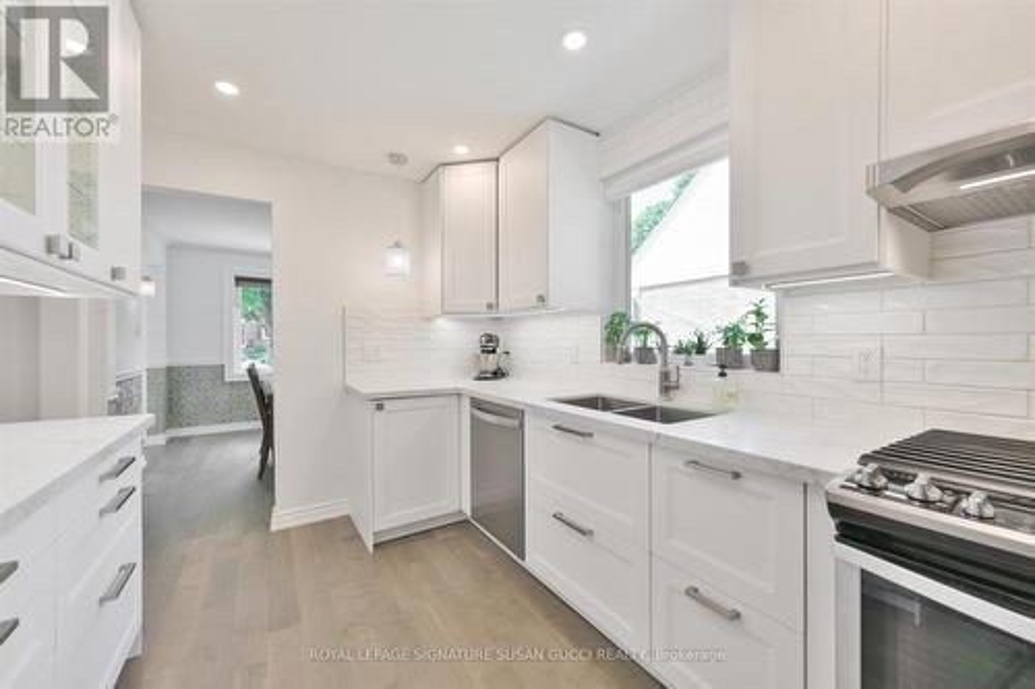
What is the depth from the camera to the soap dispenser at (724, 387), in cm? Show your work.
Edge pixels: (724, 364), (724, 411)
Real size parallel to the image plane ≈ 19.3 cm
Size in pixels = 411 − 364 = 47 px
Focal length ≈ 420 px
Distance from the camera = focal length × real size ÷ size in pixels = 420 × 19.3 ÷ 47 = 172.5 cm
